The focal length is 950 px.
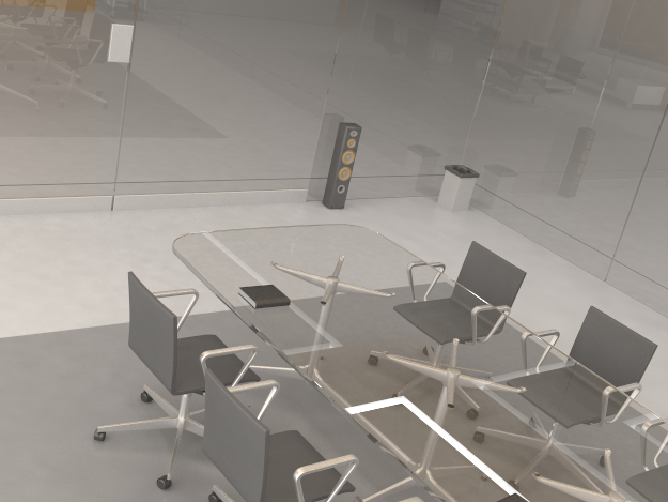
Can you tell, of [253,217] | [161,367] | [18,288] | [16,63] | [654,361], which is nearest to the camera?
[161,367]

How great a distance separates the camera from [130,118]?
6.60 m

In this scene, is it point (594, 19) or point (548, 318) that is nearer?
point (548, 318)

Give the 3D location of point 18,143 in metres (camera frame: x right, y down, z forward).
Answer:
(-2.05, -0.69, 6.20)

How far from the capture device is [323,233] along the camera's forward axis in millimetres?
5226

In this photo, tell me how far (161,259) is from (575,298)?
311cm

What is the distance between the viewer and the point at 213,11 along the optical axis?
662 centimetres

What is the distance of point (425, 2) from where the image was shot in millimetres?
7718

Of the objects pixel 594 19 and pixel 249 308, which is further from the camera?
pixel 594 19

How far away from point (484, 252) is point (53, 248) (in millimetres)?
2716

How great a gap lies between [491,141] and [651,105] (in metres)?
1.65

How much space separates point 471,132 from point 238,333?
3.96 m

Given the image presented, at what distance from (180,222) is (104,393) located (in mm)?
2418

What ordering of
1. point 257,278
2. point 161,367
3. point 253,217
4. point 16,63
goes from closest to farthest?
point 161,367 < point 257,278 < point 16,63 < point 253,217

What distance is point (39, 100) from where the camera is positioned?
20.2ft

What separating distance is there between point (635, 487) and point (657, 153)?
13.8 ft

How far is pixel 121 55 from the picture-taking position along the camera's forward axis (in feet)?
20.8

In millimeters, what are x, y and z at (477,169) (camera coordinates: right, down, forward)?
(1303, -738, 8637)

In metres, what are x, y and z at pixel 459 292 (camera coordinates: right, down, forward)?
(0.64, 0.21, 4.86)

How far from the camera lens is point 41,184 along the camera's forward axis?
6.41 metres

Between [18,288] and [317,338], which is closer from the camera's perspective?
[317,338]

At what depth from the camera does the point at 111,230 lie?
21.3ft

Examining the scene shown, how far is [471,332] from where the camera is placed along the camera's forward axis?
14.6 ft
